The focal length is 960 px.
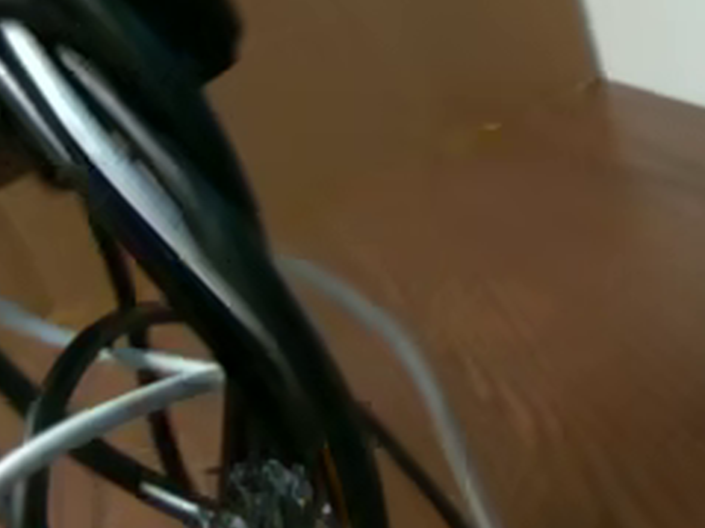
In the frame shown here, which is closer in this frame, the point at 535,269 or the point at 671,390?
the point at 671,390

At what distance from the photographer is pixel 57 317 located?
0.97 metres

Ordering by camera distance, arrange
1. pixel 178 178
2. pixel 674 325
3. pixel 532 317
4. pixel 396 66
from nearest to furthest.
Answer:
pixel 178 178 < pixel 674 325 < pixel 532 317 < pixel 396 66

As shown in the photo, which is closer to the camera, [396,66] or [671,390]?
[671,390]

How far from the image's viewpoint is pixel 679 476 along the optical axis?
1.501 ft

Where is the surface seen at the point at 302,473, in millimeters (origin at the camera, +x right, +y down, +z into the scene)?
(-5, 21, 103)

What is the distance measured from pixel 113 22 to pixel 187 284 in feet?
0.09

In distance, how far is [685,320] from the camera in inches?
22.42

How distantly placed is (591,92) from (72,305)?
1.820 feet

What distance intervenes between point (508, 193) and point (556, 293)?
20.1 centimetres

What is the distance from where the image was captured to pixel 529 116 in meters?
1.00

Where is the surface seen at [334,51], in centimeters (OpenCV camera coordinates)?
(-1.4, -20.8, 94.9)

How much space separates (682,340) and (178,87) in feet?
1.65

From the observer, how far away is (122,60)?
0.10 m

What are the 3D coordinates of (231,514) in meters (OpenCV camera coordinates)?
(-0.011, 0.023, 0.095)

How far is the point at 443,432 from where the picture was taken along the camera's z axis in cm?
54.5

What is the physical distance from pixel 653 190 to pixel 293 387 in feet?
2.27

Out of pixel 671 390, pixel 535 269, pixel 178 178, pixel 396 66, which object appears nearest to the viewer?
pixel 178 178

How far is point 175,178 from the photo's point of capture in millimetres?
99

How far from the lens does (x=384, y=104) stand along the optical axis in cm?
97.7

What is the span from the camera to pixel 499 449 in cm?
53.5

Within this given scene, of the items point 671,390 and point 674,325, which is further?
point 674,325

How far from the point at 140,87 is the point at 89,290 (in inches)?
35.11
